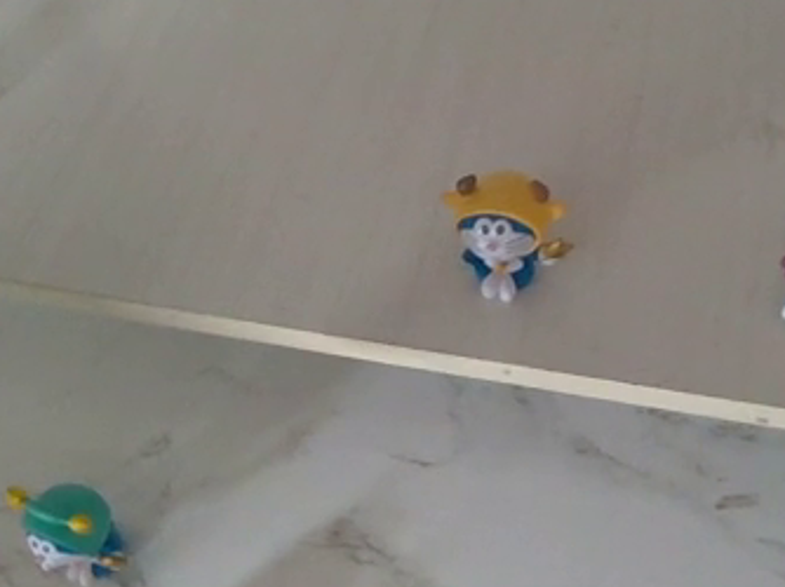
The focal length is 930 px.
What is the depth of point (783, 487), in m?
0.338
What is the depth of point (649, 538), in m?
0.334
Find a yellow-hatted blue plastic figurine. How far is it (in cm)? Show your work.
Pixel: (508, 210)
Edges: (464, 246), (565, 214)
Span in the image = √((565 − 464)² + (246 − 214)²) = 106 px
Real span ≈ 3.3 cm
Distance = focal length × real span / span in the image = 930 × 3.3 / 106 = 29.0 cm
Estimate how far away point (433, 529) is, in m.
0.343
